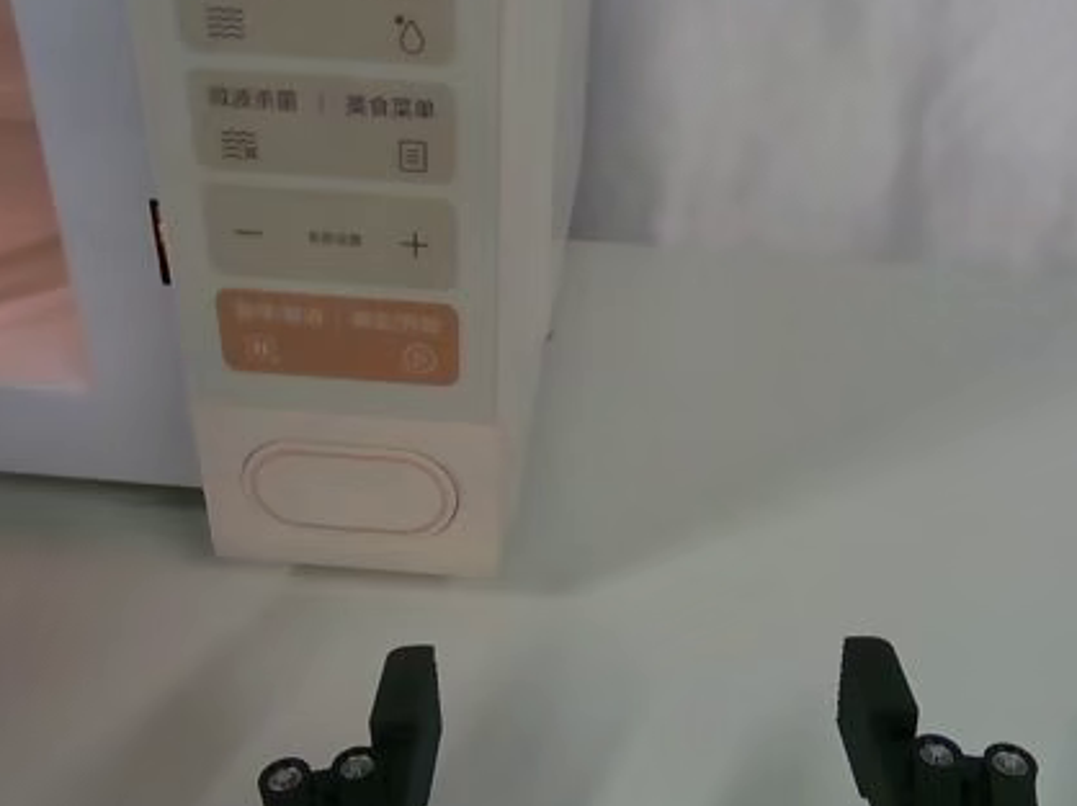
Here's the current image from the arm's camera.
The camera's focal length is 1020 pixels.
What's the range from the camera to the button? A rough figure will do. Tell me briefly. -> Maybe 27 centimeters.
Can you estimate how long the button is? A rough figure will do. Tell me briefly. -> 6 centimeters or so.
